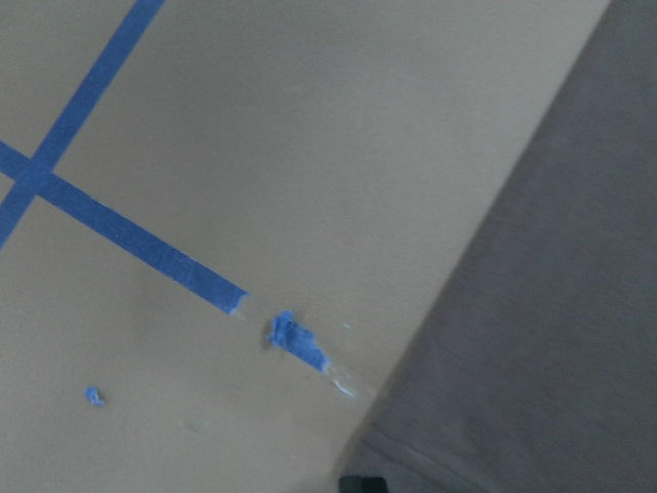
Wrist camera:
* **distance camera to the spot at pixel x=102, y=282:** 17.4 centimeters
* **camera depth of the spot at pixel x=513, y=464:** 15.9 centimeters
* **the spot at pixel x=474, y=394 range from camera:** 16.2 centimeters
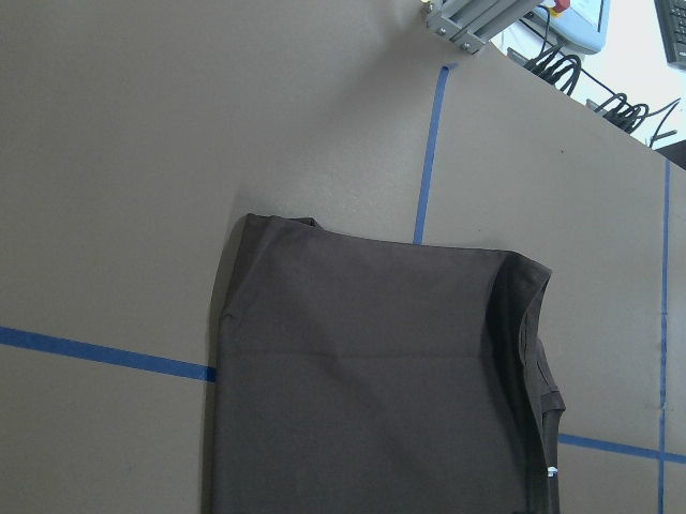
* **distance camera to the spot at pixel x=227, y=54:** 40.1 centimeters
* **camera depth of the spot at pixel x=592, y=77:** 75.5 centimeters
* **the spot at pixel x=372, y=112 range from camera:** 46.4 centimeters
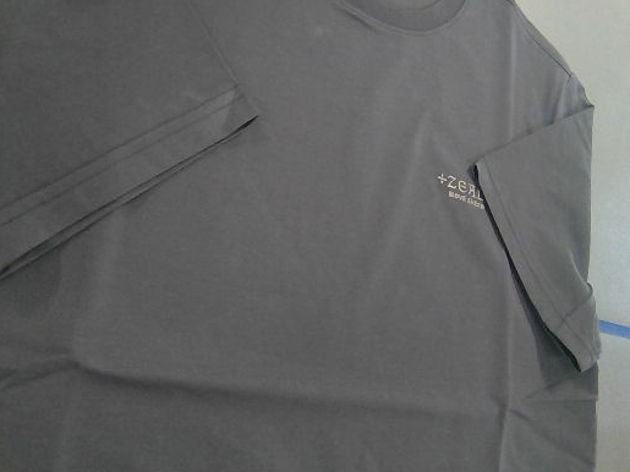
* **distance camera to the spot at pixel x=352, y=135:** 37.1 centimeters
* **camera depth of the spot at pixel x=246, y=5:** 34.4 centimeters
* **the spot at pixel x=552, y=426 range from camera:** 42.6 centimeters
